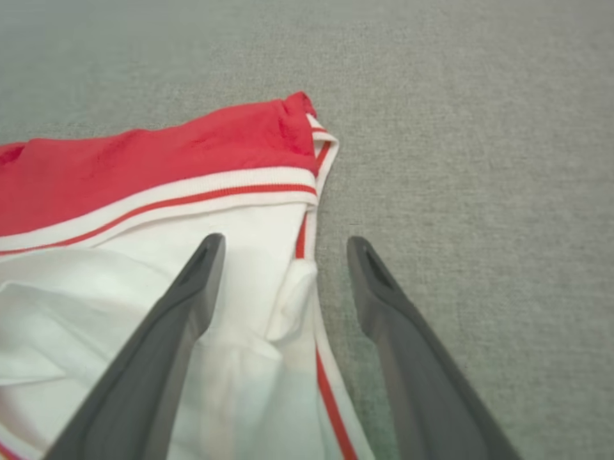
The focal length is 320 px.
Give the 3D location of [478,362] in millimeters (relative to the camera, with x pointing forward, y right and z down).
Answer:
(102, 55, 42)

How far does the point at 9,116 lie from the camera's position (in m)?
0.184

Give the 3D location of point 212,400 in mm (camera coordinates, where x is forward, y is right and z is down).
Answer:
(89, -28, 50)

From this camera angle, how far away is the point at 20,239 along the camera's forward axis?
122 millimetres

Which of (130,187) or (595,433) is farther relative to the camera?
(130,187)

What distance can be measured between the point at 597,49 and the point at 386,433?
0.229m

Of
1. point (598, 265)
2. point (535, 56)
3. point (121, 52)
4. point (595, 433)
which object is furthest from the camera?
point (121, 52)

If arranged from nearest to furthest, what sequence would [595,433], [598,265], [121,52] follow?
1. [595,433]
2. [598,265]
3. [121,52]

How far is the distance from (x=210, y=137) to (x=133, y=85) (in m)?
0.096

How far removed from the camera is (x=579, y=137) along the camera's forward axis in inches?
5.58

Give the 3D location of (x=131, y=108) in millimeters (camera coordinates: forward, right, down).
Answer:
(174, -103, -71)

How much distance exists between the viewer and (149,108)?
172 mm

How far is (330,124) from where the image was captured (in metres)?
0.154

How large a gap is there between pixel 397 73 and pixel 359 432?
16.9 centimetres

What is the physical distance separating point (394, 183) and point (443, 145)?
3.1 centimetres

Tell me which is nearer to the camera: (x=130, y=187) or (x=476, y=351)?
(x=476, y=351)

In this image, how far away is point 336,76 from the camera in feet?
0.570

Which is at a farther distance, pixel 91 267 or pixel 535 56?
pixel 535 56

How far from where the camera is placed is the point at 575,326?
10.5cm

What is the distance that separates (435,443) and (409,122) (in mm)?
134

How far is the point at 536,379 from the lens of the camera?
3.89 inches

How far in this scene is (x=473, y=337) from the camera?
10.5cm

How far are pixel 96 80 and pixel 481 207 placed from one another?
238mm
